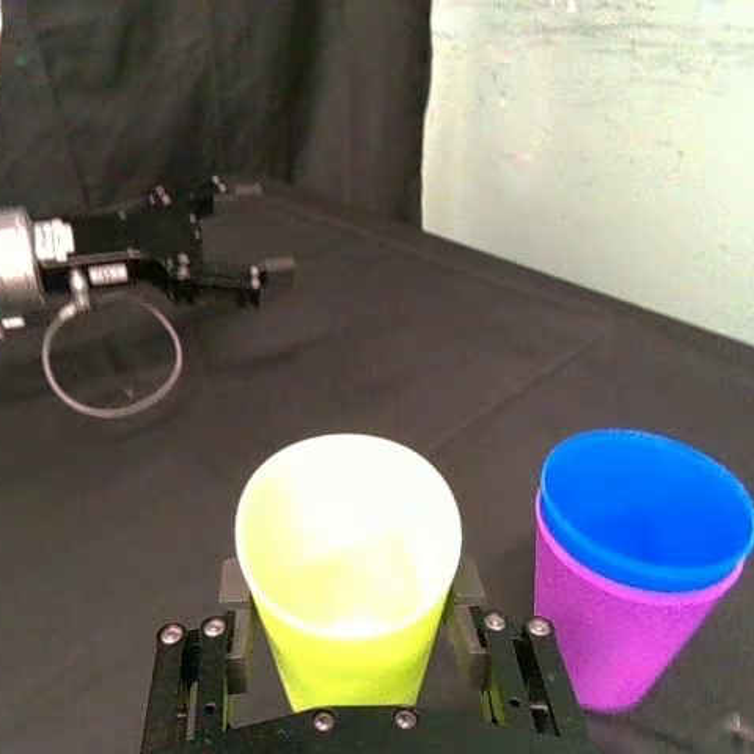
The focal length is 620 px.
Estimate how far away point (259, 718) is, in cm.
24.1
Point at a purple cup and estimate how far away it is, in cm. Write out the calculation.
Location: (610, 627)
Edges: (536, 492), (702, 625)
Apparent size = √((702 − 536)² + (625 − 492)²) = 213 px
Actual size ≈ 6.4 cm
Depth = focal length × actual size / apparent size = 620 × 6.4 / 213 = 18.6 cm
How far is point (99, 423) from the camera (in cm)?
40.9
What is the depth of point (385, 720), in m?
0.118
